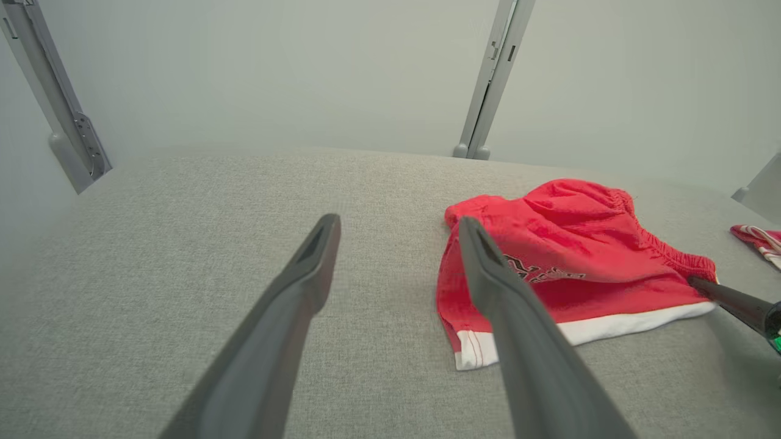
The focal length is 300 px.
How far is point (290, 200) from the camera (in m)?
0.33
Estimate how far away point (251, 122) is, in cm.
76.7
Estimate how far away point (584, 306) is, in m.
0.26
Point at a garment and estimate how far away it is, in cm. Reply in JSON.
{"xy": [606, 275], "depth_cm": 25.0}
